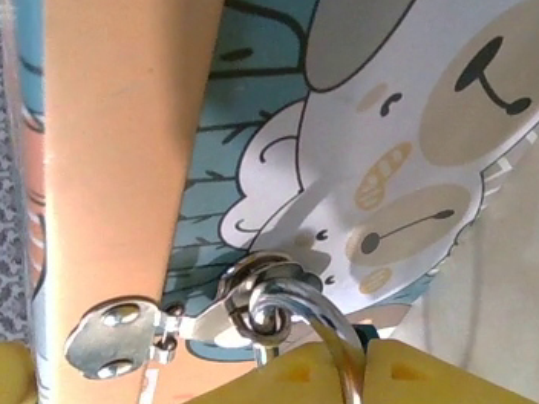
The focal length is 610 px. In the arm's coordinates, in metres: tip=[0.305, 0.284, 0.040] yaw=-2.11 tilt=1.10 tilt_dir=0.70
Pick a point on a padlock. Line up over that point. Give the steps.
Padlock: pixel (326, 323)
Where the gripper would land: (493, 331)
Offset right in the image ≈ 0.002 m
Offset up in the image ≈ 0.009 m
Image right, in the arm's axes = (cos(yaw), sin(yaw)) = (cos(-2.11), sin(-2.11)) = (-0.513, -0.858)
Image up, in the arm's axes = (-sin(yaw), cos(yaw)) = (0.858, -0.513)
Move = offset right × image right + offset up × image up = 0.002 × (-0.513, -0.858) + 0.009 × (0.858, -0.513) = (0.007, -0.006) m
Goal = tip + move = (0.305, 0.284) + (0.007, -0.006) = (0.312, 0.278) m
Length of the move = √(0.007² + (-0.006)²) = 0.009 m
Lined up already (within 0.02 m)? 0.009 < 0.02, so yes
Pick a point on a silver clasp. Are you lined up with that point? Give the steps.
Silver clasp: pixel (112, 335)
Where the gripper would land: (493, 331)
Offset right in the image ≈ 0.002 m
Offset up in the image ≈ 0.015 m
Image right, in the arm's axes = (cos(yaw), sin(yaw)) = (cos(-2.11), sin(-2.11)) = (-0.513, -0.858)
Image up, in the arm's axes = (-sin(yaw), cos(yaw)) = (0.858, -0.513)
Move = offset right × image right + offset up × image up = 0.002 × (-0.513, -0.858) + 0.015 × (0.858, -0.513) = (0.012, -0.009) m
Goal = tip + move = (0.305, 0.284) + (0.012, -0.009) = (0.317, 0.275) m
Length of the move = √(0.012² + (-0.009)²) = 0.015 m
Lined up (within 0.02 m)? 0.015 < 0.02, so yes
